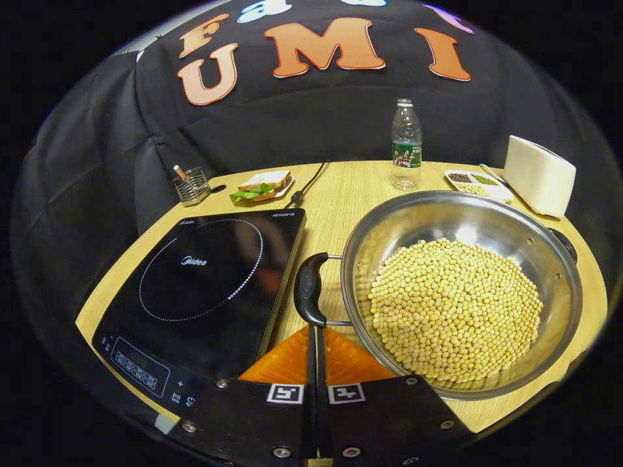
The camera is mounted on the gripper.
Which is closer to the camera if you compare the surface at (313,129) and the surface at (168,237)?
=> the surface at (168,237)
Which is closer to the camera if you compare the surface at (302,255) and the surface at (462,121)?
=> the surface at (302,255)
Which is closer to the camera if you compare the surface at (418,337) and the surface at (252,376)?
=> the surface at (252,376)
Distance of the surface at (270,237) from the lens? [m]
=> 0.259m
